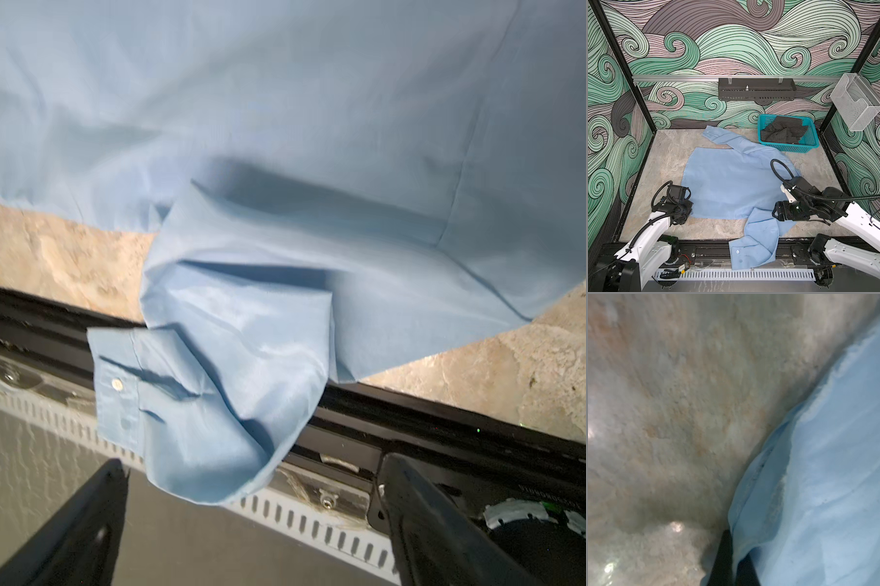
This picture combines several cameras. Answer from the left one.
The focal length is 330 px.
**Say which is more distant from the camera: the buttoned cuff at pixel (121,386) or the spot at pixel (332,287).**
the buttoned cuff at pixel (121,386)

**How much distance separates the camera from the shirt at pixel (228,127)?**
0.221 m

**How far off is the spot at pixel (23,29) from whoever took this picture?**
0.230 m

**What's the range from the camera to the spot at pixel (412,105)?**
0.199 m

**Under 0.099 m from the camera, the spot at pixel (264,192)? (Y/N)**
N

**Where along the depth axis is the spot at pixel (439,300), counting from the camera?**
0.225 m

**From the camera, how far is the spot at pixel (337,456)?**
0.266 m

**At what distance from the camera does the spot at pixel (346,471) appear?**
0.268 m

